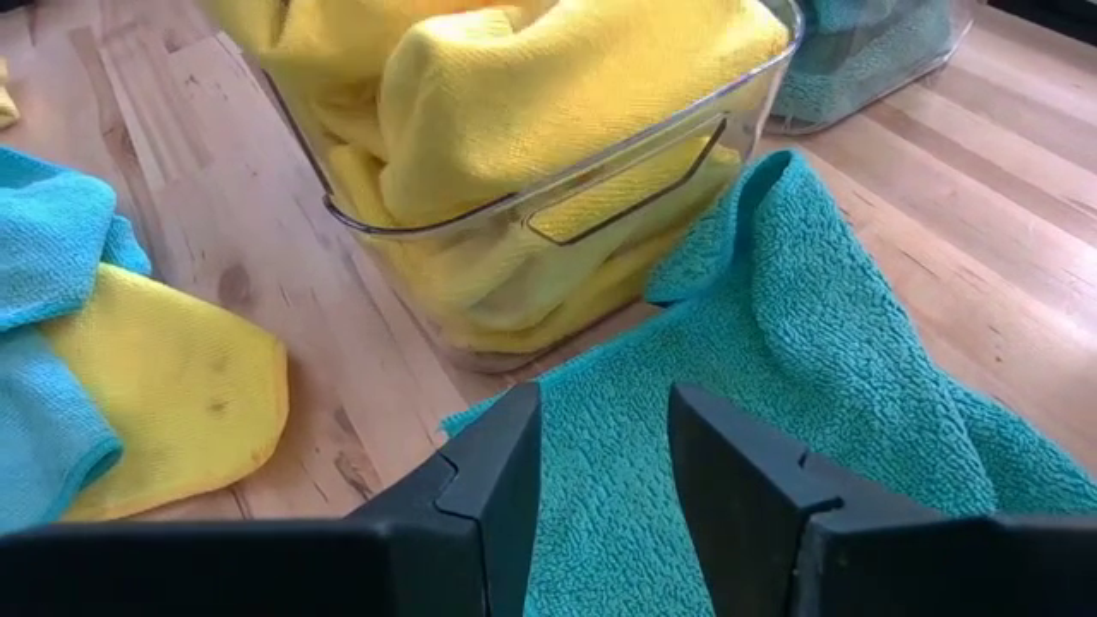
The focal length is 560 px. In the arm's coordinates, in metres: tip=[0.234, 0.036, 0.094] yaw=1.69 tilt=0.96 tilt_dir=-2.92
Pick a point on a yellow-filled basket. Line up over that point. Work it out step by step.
Yellow-filled basket: pixel (566, 172)
Going straight down, the gripper lands at: (629, 537)
Offset right in the picture ≈ -0.011 m
Offset up in the picture ≈ 0.085 m
Picture right, in the arm's axes = (cos(yaw), sin(yaw)) = (cos(1.69), sin(1.69)) = (-0.119, 0.993)
Picture up, in the arm's axes = (-sin(yaw), cos(yaw)) = (-0.993, -0.119)
Move = offset right × picture right + offset up × picture up = -0.011 × (-0.119, 0.993) + 0.085 × (-0.993, -0.119) = (-0.083, -0.021) m
Goal = tip + move = (0.234, 0.036) + (-0.083, -0.021) = (0.151, 0.015) m
Length of the move = √((-0.083)² + (-0.021)²) = 0.086 m
Lined up before the move (within 0.02 m)? 0.086 ≥ 0.02, so no
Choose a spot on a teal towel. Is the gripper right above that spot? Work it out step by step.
Teal towel: pixel (806, 412)
Going straight down, the gripper lands at: (629, 537)
Offset right in the picture ≈ 0.069 m
Offset up in the picture ≈ 0.040 m
Picture right, in the arm's axes = (cos(yaw), sin(yaw)) = (cos(1.69), sin(1.69)) = (-0.119, 0.993)
Picture up, in the arm's axes = (-sin(yaw), cos(yaw)) = (-0.993, -0.119)
Move = offset right × picture right + offset up × picture up = 0.069 × (-0.119, 0.993) + 0.040 × (-0.993, -0.119) = (-0.048, 0.064) m
Goal = tip + move = (0.234, 0.036) + (-0.048, 0.064) = (0.186, 0.100) m
Length of the move = √((-0.048)² + 0.064²) = 0.080 m
Lined up (within 0.02 m)? 0.080 ≥ 0.02, so no
